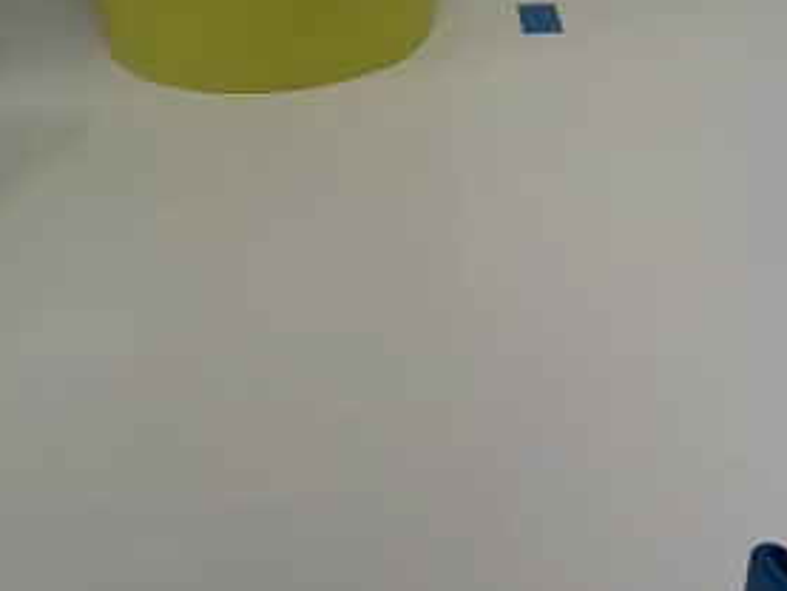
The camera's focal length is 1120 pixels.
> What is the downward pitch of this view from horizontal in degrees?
35
